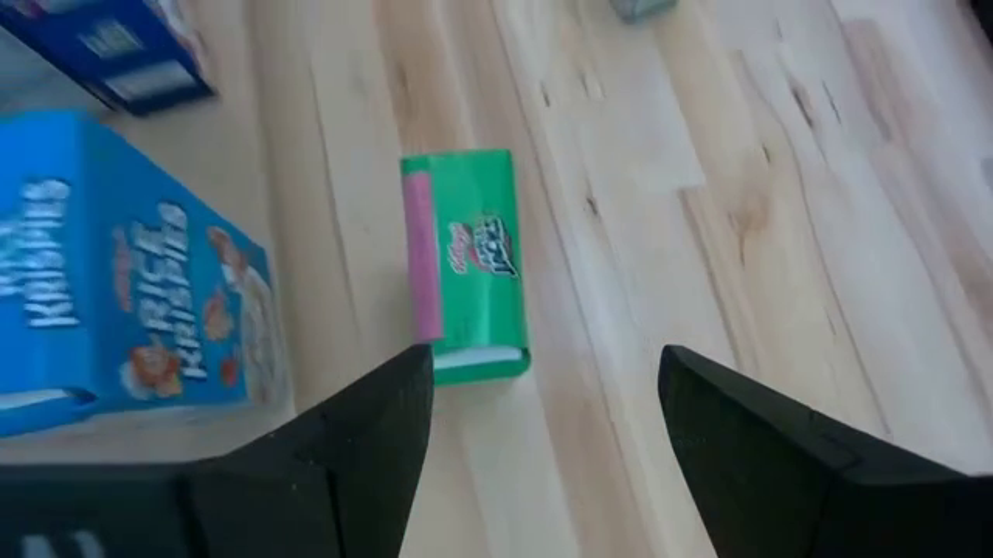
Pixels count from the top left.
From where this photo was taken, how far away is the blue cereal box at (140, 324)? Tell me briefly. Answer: 5.1 in, roughly.
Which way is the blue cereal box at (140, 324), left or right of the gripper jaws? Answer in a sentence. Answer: I'd say left.
